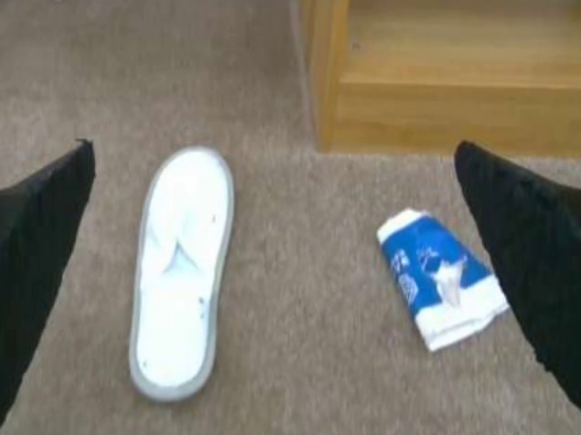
Tell me the width of the slipper at <182, 270> in the real world. [inches] Leave out the unit.
3.6

please estimate depth for the slipper at <182, 270>
[inches] Leave out the unit.
18.5

